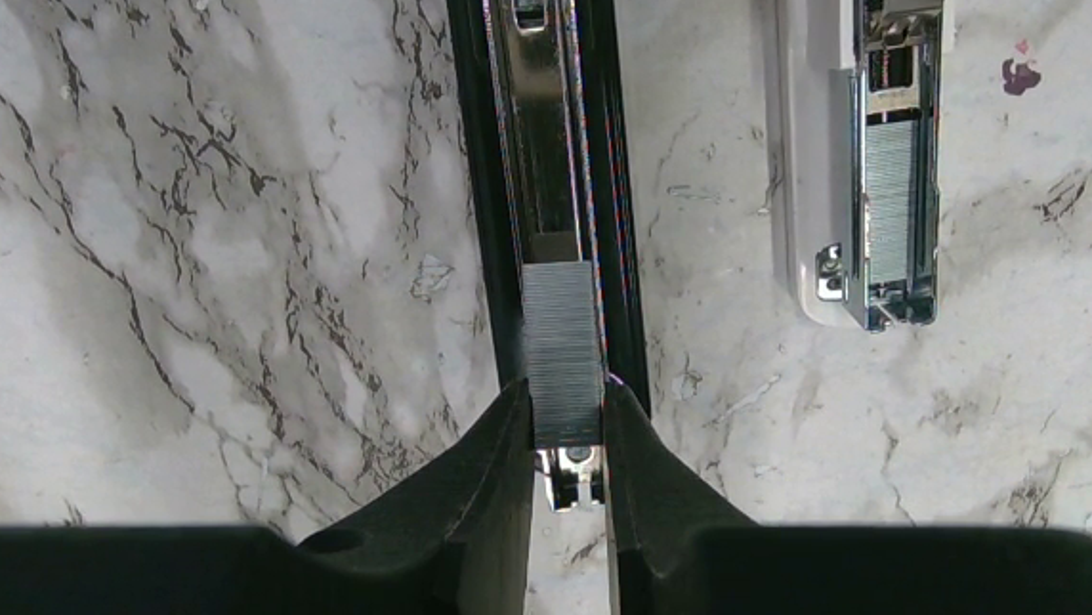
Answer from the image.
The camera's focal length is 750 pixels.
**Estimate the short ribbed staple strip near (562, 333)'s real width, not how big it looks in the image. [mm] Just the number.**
14

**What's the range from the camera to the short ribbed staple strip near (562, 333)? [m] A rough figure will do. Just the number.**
0.14

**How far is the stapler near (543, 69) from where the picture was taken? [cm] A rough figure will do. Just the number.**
13

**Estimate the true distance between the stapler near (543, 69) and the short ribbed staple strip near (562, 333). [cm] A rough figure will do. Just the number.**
5

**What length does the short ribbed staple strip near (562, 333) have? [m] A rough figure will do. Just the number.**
0.04

